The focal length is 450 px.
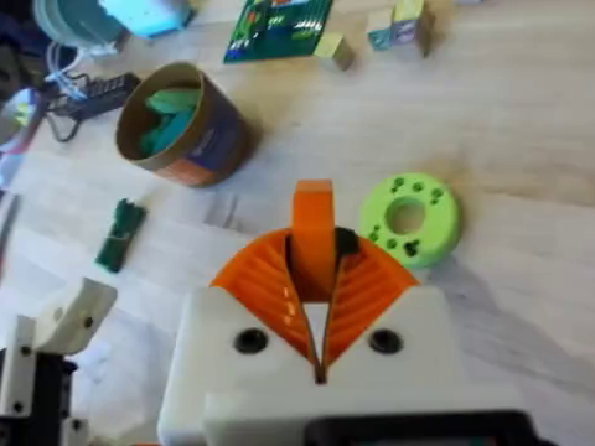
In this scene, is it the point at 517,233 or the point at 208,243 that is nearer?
the point at 517,233

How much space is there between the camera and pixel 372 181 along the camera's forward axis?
42.7 centimetres

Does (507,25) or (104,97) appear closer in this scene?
(507,25)

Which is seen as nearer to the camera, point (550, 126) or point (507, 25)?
point (550, 126)

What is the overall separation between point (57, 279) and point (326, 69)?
447 millimetres

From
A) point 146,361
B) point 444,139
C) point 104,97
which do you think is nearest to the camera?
point 444,139

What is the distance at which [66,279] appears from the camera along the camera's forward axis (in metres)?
0.609

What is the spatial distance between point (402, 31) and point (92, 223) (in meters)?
0.457

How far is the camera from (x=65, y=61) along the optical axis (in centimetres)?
82.0

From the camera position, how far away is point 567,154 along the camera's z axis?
352 millimetres

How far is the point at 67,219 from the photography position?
64.7 cm

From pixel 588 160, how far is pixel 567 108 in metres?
0.050

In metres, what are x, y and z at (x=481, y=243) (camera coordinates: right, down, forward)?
(0.148, 0.016, 0.361)

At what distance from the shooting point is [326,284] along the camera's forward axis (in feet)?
0.549

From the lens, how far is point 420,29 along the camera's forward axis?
1.437ft

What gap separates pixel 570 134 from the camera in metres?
0.355

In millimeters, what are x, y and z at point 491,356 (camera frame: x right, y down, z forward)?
(142, 98, 331)

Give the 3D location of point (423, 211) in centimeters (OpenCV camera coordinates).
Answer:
(10.6, -1.0, 38.0)

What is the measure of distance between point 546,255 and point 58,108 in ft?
2.414

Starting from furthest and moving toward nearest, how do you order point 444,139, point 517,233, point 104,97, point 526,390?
point 104,97, point 444,139, point 517,233, point 526,390

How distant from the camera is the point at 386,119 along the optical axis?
44.3 centimetres

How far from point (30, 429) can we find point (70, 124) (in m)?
0.528

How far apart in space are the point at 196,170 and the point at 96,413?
0.958ft
